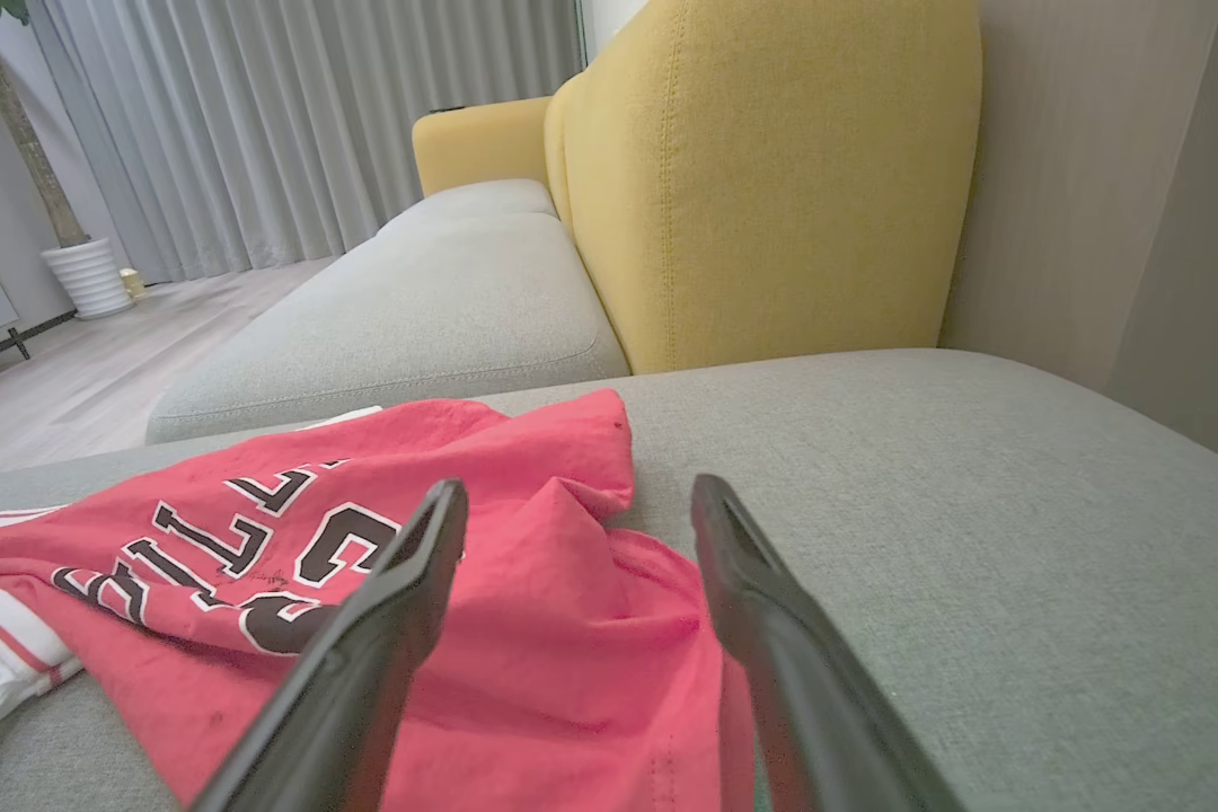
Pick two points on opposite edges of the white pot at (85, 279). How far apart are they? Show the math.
Actual span ~ 27.6 cm
Opposite edges: (64, 289), (116, 267)
Span in pixels = sqrt((116 - 64)**2 + (289 - 267)**2) = 56 px
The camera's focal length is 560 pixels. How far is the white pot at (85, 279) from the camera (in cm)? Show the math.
Depth = focal length * actual span / span in pixels = 560 * 27.6 / 56 = 276.0 cm
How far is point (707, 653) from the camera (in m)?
0.163
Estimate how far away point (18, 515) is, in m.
0.335
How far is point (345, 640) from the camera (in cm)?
7.4
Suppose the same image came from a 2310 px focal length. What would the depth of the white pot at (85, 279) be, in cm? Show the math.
Depth = focal length * actual span / span in pixels = 2310 * 27.6 / 56 = 1138.5 cm
